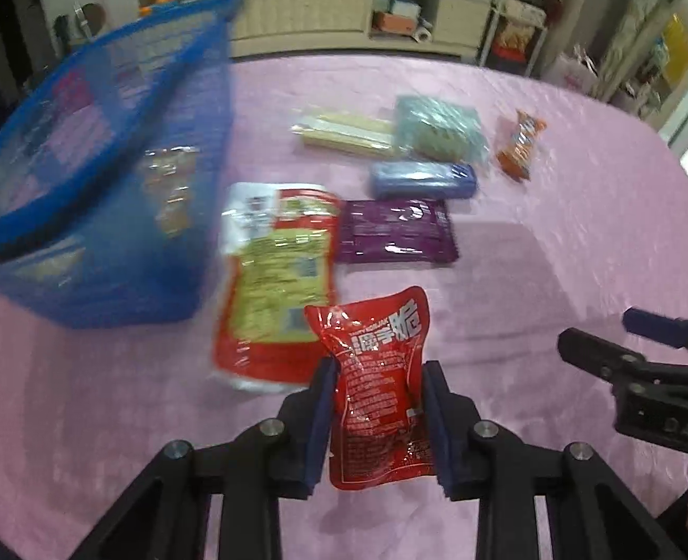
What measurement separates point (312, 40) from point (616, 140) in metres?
1.356

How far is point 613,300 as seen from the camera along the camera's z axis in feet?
0.618

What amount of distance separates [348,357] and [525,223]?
7.41 inches

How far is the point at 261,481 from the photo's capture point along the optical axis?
59 mm

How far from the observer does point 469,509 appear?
127mm

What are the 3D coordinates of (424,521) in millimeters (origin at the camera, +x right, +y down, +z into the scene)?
(37, 123, 125)

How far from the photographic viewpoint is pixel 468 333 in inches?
6.94

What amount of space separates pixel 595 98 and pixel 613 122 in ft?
5.033

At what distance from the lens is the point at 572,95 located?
0.373 metres

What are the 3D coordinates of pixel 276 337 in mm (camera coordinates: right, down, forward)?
(-36, 30, 166)

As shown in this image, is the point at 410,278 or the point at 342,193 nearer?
the point at 410,278

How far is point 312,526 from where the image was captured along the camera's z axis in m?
0.124

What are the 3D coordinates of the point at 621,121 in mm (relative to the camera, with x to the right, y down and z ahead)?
(494, -297, 366)

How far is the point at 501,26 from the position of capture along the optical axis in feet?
3.504

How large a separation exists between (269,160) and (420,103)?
135 mm

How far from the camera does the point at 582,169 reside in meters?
0.267

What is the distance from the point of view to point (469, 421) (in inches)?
3.12

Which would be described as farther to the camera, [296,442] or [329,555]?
[329,555]

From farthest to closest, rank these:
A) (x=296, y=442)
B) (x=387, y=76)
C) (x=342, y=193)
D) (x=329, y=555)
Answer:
(x=387, y=76), (x=342, y=193), (x=329, y=555), (x=296, y=442)

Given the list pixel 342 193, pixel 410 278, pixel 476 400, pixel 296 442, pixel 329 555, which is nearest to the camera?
pixel 296 442

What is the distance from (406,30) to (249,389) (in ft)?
5.320

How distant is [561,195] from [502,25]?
5.025 feet
